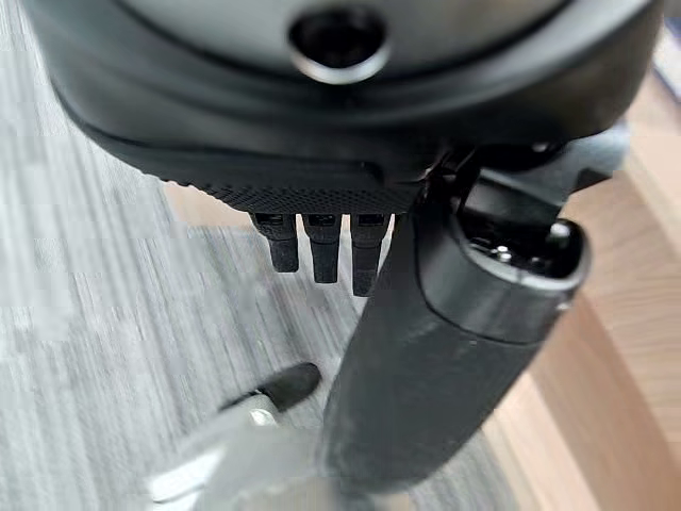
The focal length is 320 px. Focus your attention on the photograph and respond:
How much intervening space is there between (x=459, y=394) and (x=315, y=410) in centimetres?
56.1

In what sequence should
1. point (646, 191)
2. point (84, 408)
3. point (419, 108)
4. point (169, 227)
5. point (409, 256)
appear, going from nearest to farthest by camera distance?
point (419, 108) → point (409, 256) → point (646, 191) → point (84, 408) → point (169, 227)

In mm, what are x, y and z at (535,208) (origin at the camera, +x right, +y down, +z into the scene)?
(31, -10, 56)

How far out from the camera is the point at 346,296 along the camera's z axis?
65.6 centimetres

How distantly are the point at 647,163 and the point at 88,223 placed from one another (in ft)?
2.731

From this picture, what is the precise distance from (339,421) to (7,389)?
68.2 cm

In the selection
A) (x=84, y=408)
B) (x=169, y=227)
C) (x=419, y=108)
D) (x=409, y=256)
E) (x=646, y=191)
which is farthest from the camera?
(x=169, y=227)

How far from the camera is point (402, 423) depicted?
3.23 inches

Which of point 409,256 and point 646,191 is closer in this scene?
point 409,256

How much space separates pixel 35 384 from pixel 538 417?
2.765 feet

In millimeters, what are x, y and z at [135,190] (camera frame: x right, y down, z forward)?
(-438, -155, 643)

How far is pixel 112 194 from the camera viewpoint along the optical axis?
0.631 meters

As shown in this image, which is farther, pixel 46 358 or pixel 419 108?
pixel 46 358

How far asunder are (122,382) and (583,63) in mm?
674

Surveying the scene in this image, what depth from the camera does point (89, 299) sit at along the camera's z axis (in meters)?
0.562

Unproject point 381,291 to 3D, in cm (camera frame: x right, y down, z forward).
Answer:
(0.6, 0.6, 7.7)

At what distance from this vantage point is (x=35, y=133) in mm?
642

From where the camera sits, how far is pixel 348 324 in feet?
2.096

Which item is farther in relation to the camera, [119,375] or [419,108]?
[119,375]

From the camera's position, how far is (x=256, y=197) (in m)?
0.080

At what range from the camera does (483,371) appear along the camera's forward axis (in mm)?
66

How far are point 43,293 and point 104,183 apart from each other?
9.05 inches

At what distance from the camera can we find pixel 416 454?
0.277ft
